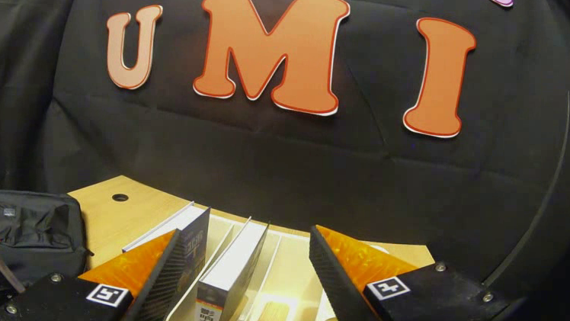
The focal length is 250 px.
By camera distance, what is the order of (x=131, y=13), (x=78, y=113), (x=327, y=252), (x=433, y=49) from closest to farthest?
(x=327, y=252) → (x=433, y=49) → (x=131, y=13) → (x=78, y=113)

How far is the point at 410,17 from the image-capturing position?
39.8 centimetres

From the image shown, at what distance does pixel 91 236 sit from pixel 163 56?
61.2cm

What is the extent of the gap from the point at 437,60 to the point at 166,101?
2.420ft

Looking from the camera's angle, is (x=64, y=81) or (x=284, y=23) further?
(x=64, y=81)

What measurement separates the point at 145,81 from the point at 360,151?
26.27 inches

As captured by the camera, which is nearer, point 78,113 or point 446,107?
point 446,107

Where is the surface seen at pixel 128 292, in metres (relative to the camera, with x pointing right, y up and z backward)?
(-0.055, -0.061, -0.066)

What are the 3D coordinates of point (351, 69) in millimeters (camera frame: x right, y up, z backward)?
(151, 214, -477)

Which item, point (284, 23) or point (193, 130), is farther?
point (193, 130)

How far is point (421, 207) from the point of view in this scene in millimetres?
568

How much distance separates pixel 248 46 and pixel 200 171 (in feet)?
1.418

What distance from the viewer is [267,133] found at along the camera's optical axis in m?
0.591

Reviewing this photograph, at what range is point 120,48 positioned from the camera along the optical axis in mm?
622

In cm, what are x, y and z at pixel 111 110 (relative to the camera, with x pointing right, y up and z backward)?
(-63.3, 19.8, -71.4)

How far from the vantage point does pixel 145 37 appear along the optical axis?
57.8cm

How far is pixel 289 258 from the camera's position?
1.343ft

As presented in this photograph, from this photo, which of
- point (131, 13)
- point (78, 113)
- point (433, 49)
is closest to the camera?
point (433, 49)

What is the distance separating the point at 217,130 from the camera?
24.82 inches

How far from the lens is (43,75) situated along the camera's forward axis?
638mm

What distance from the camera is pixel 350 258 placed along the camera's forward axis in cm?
11.5

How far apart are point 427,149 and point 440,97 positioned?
135 mm

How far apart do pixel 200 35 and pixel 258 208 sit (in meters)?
0.575
